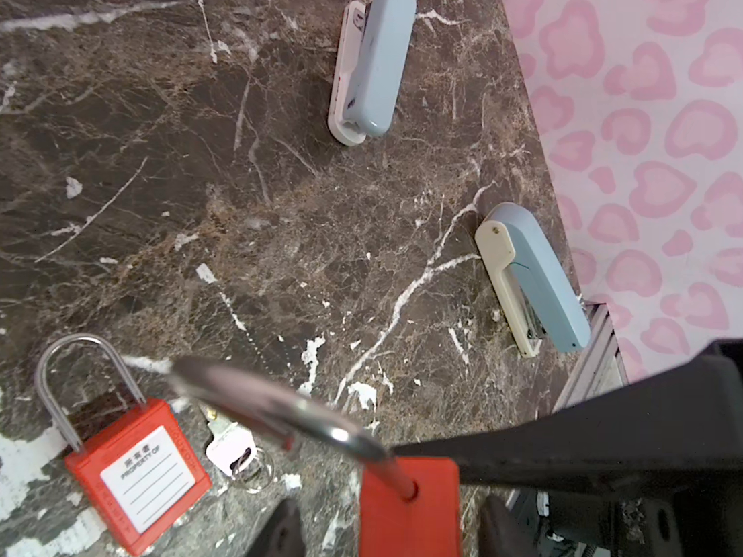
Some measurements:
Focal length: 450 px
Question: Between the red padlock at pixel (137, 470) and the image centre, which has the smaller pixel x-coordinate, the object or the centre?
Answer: The object

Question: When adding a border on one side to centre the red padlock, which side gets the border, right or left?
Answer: Left

